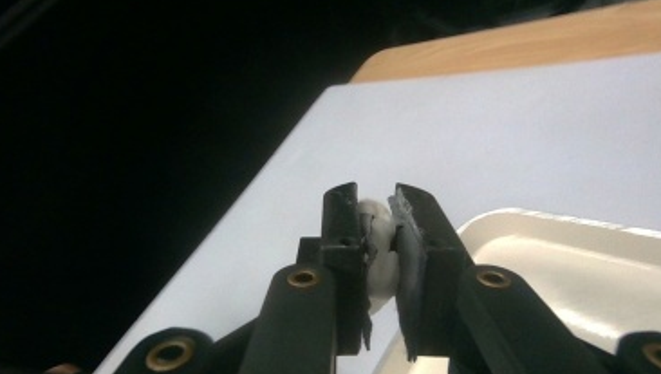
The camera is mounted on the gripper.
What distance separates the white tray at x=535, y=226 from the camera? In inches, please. 8.5 inches
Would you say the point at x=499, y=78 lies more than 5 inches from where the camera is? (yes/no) Yes
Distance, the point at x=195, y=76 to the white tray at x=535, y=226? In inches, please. 31.5 inches
